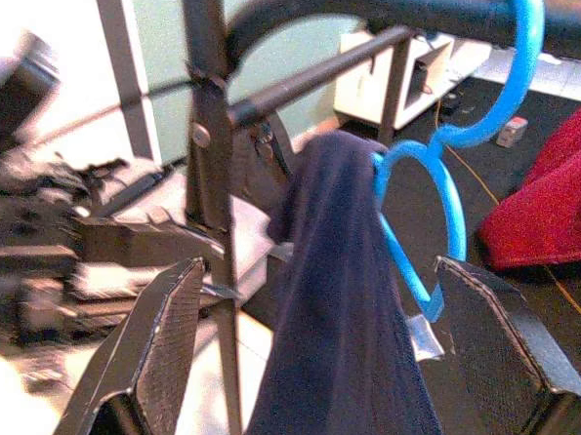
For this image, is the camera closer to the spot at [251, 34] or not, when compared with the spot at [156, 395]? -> No
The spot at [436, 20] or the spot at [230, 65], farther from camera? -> Of the spot at [436, 20] and the spot at [230, 65], the one farther from the camera is the spot at [230, 65].
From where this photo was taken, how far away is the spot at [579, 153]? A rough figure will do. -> Relative to the camera, the spot at [579, 153] sits at a depth of 113 centimeters.
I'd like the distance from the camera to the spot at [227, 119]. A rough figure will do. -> The spot at [227, 119] appears at a camera distance of 19 centimeters.
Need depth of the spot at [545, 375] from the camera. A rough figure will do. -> Looking through the camera, the spot at [545, 375] is about 7 centimeters away.
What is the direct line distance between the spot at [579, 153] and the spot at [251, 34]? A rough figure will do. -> In the real scene, the spot at [579, 153] and the spot at [251, 34] are separated by 129 centimeters, point to point.
